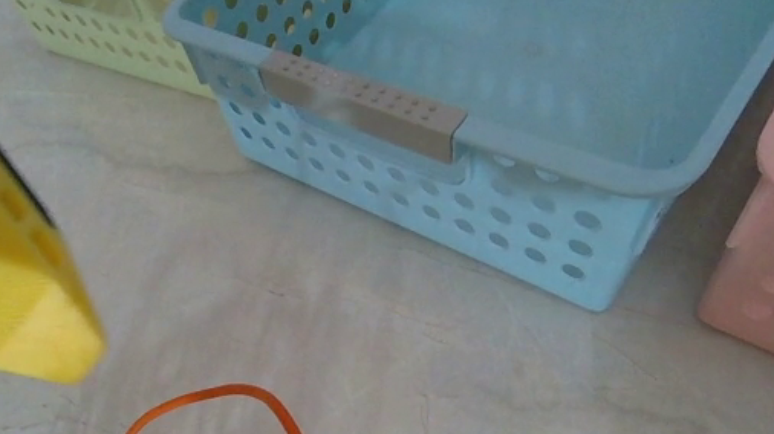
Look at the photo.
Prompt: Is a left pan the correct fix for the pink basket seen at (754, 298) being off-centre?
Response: no

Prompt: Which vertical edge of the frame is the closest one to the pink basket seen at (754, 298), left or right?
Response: right

